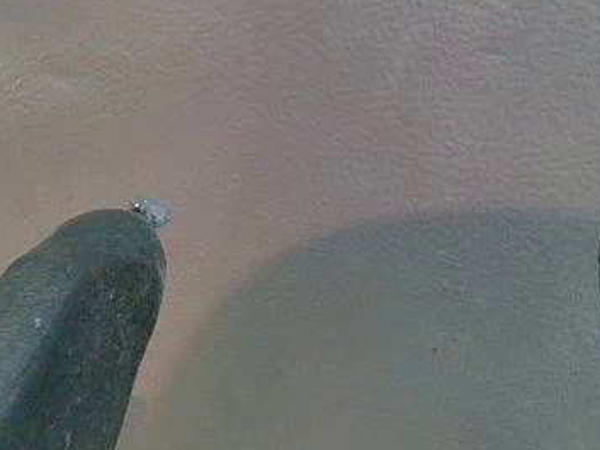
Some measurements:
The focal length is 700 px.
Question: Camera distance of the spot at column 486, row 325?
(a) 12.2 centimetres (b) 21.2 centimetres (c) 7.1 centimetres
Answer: (b) 21.2 centimetres

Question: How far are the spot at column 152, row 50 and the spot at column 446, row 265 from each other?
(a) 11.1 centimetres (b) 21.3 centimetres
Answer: (a) 11.1 centimetres

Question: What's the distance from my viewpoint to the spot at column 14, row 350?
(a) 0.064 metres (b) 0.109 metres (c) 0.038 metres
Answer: (a) 0.064 metres

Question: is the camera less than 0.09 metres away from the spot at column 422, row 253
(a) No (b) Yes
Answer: (a) No

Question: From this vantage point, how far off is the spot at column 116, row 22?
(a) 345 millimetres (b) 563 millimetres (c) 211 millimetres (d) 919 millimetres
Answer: (c) 211 millimetres

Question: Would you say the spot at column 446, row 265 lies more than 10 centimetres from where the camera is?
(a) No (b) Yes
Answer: (b) Yes

